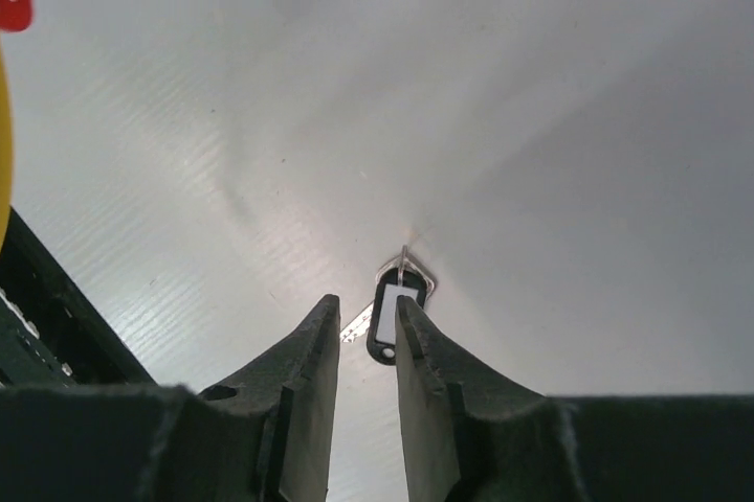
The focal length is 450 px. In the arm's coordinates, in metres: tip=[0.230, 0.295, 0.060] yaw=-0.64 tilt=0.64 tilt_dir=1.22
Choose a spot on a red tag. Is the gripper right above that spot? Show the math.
Red tag: at (5, 23)
Spot straight below the gripper: (390, 257)
Error right in the picture ≈ -0.088 m
Error up in the picture ≈ 0.082 m
Picture right, in the arm's axes = (cos(yaw), sin(yaw)) = (cos(-0.64), sin(-0.64)) = (0.802, -0.597)
Picture up, in the arm's axes = (-sin(yaw), cos(yaw)) = (0.597, 0.802)
Move = error right · picture right + error up · picture up = -0.088 · (0.802, -0.597) + 0.082 · (0.597, 0.802) = (-0.022, 0.118) m
New position = tip + move = (0.230, 0.295) + (-0.022, 0.118) = (0.208, 0.413) m
Length of the move = √((-0.022)² + 0.118²) = 0.120 m
Lined up (within 0.02 m)? 0.120 ≥ 0.02, so no
